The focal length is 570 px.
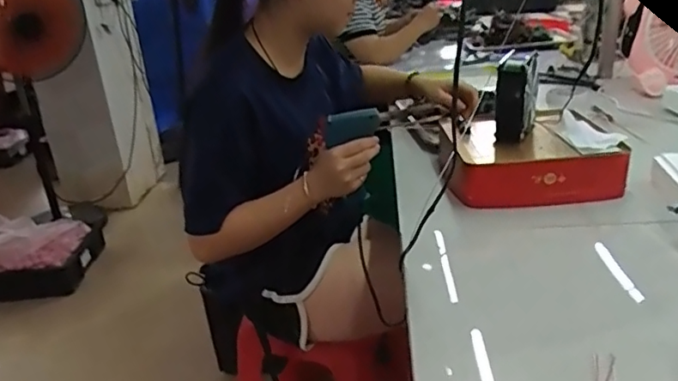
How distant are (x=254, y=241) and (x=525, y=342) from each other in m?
0.499

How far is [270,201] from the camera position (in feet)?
2.949

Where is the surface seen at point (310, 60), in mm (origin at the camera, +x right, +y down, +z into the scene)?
(-51, -229, 1008)

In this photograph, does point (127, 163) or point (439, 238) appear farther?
point (127, 163)

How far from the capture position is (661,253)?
66.0 cm

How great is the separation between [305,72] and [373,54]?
0.732 meters

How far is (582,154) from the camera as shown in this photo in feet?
2.569

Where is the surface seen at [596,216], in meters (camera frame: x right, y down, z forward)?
(0.339, 0.035, 0.756)

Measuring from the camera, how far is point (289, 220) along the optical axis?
89.6 cm

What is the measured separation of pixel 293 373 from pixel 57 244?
4.176 feet

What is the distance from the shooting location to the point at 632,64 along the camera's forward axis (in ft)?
3.884

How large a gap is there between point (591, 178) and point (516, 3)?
5.138 feet

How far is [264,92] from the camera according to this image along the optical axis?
90.7 centimetres

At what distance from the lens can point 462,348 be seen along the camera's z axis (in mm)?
527

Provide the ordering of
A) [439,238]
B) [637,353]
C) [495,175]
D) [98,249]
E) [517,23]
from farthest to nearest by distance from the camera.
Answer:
1. [98,249]
2. [517,23]
3. [495,175]
4. [439,238]
5. [637,353]

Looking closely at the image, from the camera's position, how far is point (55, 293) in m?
2.257

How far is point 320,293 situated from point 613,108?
0.668m

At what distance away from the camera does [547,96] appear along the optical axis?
119.0cm

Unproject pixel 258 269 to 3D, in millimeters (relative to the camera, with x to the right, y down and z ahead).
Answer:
(-145, 144, 1038)

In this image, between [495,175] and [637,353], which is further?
[495,175]

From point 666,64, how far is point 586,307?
820mm

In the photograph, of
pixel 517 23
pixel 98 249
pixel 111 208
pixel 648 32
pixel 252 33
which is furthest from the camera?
pixel 111 208

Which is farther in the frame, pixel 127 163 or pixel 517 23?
pixel 127 163
